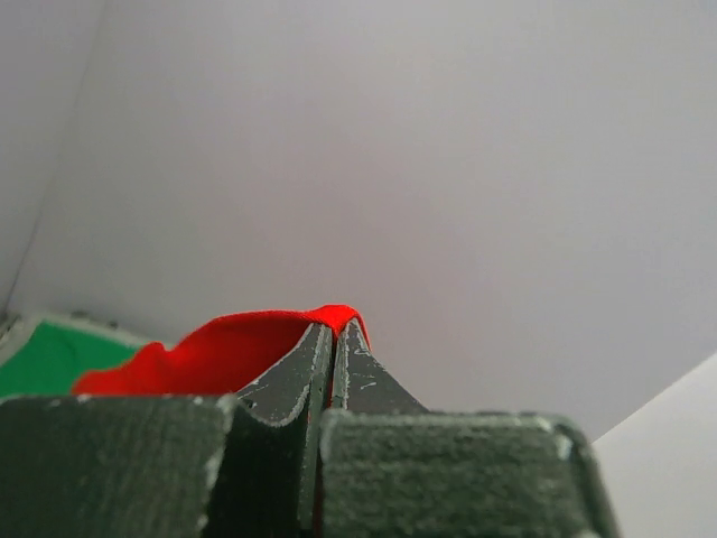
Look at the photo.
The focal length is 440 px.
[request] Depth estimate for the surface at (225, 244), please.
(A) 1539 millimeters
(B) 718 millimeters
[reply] B
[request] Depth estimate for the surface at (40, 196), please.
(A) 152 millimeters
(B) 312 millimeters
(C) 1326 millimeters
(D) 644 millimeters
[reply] D
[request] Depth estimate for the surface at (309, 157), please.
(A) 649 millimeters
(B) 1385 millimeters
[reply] A
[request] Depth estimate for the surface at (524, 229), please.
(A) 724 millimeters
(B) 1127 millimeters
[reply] A
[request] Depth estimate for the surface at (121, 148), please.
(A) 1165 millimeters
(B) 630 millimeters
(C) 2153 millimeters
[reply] B
